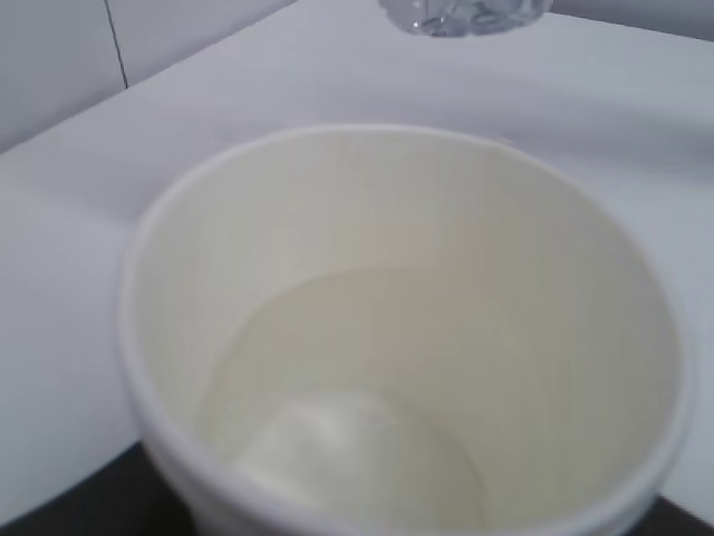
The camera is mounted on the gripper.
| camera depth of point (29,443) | 7.8 inches |
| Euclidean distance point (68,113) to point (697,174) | 17.3 inches |
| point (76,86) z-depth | 15.5 inches |
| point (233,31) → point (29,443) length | 17.7 inches |
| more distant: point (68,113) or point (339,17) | point (339,17) |
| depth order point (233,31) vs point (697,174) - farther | point (233,31) |
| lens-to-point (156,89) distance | 17.1 inches |
